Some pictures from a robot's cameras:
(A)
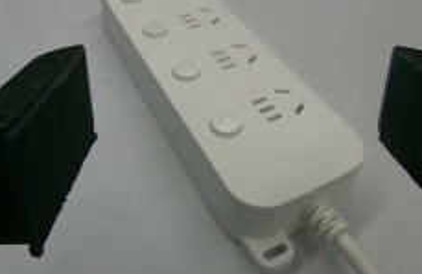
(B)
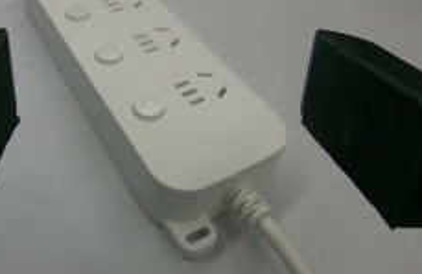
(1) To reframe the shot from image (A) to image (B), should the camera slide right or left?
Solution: Right
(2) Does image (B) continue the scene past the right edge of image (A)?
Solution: Yes
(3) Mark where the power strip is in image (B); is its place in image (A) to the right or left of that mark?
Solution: Right
